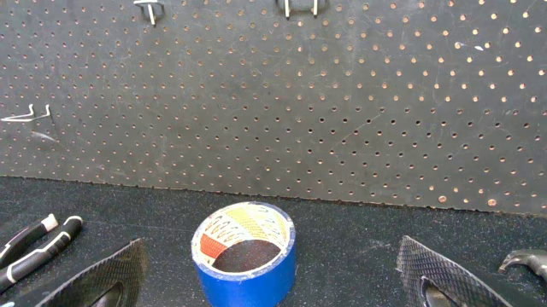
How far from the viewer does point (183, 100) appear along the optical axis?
0.343 m

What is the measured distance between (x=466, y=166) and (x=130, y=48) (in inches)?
16.06

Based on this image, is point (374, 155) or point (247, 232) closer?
point (247, 232)

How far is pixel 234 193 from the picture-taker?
0.380m

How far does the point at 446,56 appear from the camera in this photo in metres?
0.270

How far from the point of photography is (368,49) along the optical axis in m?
0.282

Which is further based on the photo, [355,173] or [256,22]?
[355,173]

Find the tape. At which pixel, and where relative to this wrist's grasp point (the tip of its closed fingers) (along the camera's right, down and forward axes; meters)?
(245, 254), offset (-0.027, 0.071, 0.190)

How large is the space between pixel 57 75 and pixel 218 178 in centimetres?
25.1

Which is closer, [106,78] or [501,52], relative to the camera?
[501,52]

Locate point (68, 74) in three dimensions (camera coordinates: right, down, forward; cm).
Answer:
(-26.4, -10.6, 36.1)

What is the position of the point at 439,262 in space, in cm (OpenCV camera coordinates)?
(4.8, 3.0, 7.9)

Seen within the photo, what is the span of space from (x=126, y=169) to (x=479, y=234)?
0.449 meters

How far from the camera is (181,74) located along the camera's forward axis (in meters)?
0.331

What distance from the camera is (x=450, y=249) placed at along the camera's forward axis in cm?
28.1

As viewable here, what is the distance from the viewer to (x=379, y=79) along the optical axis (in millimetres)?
290

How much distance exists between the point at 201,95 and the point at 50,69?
0.691 ft

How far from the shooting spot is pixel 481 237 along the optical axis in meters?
0.293
